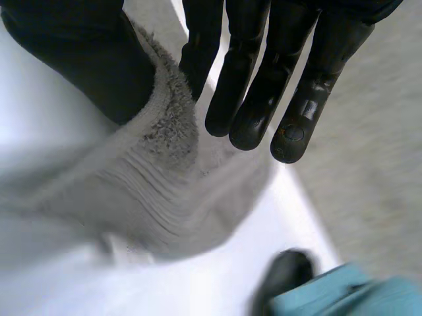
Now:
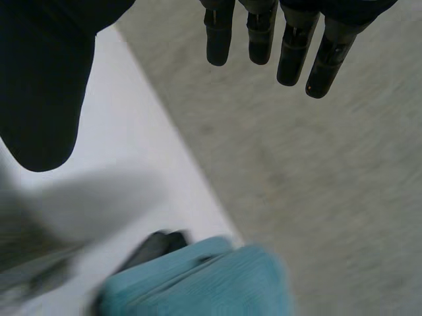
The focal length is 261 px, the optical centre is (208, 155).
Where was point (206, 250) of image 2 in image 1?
[351, 277]
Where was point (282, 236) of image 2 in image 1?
[394, 266]
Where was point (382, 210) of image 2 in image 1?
out of view
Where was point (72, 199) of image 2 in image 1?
[222, 213]
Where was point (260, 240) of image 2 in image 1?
[365, 267]
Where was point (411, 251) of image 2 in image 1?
out of view
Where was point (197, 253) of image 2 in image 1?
[345, 281]
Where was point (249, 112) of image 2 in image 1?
[361, 131]
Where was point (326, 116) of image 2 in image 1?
out of view
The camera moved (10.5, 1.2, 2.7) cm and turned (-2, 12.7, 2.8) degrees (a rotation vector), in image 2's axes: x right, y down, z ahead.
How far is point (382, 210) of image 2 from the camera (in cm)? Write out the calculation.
Match in image 1: out of view, so can't triangulate
Depth ≈ 53.4 cm
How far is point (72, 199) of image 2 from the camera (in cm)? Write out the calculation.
Match in image 1: (222, 213)
Lens distortion: small
Without the rotation = (222, 213) rotated by (2, -12.7, -2.8) degrees = (166, 205)
Disparity in x = 166 − 72 = 94 px
Pixels from centre = 166 − 208 = -42 px
Depth = (focal length × move right − pixels from centre × move ahead) ÷ disparity = (261 × 10.5 − (-42) × 2.7) ÷ 94 = (2740.5 − (-113.4)) ÷ 94 = 2853.9 ÷ 94 = 30.4 cm
